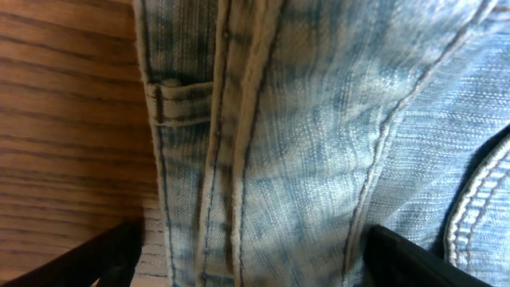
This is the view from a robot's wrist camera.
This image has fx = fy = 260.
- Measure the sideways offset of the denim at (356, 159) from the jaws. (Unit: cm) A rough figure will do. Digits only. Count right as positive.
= +3
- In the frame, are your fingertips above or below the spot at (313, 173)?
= below
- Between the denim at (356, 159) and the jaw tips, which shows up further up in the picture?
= the denim at (356, 159)
